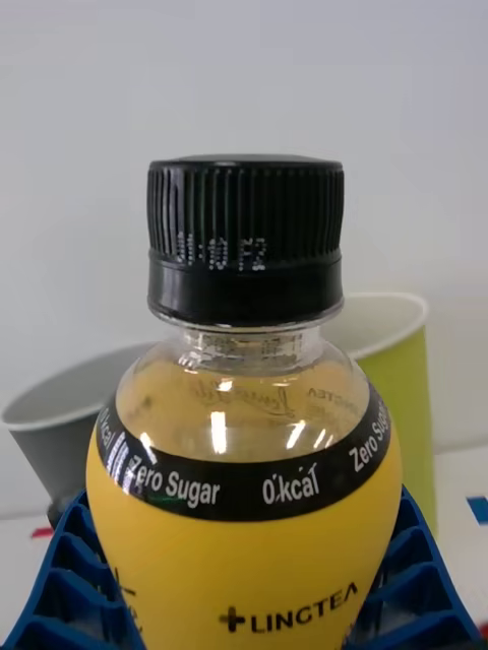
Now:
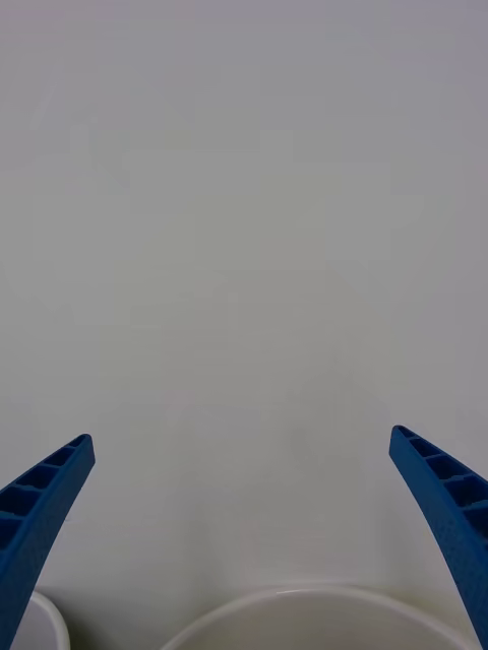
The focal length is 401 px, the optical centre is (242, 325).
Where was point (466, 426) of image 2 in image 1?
[374, 199]
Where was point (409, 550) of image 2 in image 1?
[356, 267]
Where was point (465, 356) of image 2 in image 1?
[370, 166]
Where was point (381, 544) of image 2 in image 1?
[342, 266]
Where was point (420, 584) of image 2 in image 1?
[363, 285]
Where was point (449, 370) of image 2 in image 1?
[364, 173]
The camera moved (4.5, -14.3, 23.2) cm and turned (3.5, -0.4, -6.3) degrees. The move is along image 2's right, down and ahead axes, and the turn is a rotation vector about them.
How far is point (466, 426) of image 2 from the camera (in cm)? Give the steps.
Same point in image 1: (374, 199)
Lens distortion: small
Corrected for the turn = (374, 199) rotated by (-3.5, 0.4, 6.3) degrees = (387, 240)
Parallax in y = 240 - 426 = -186 px
Pixels from centre = 240 - 325 = -85 px
Depth = (focal length × move down - pixels from centre × move ahead) / parallax = (401 × (-14.3) - (-85) × 23.2) / (-186) = (-5734.3 - (-1972)) / (-186) = -3762.3 / (-186) = 20.2 cm
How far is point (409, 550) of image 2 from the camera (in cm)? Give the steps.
Same point in image 1: (356, 267)
Lens distortion: small
Corrected for the turn = (356, 267) rotated by (-3.5, 0.4, 6.3) degrees = (363, 305)
Parallax in y = 305 - 550 = -245 px
Pixels from centre = 305 - 325 = -20 px
Depth = (focal length × move down - pixels from centre × move ahead) / parallax = (401 × (-14.3) - (-20) × 23.2) / (-245) = (-5734.3 - (-464)) / (-245) = -5270.3 / (-245) = 21.5 cm
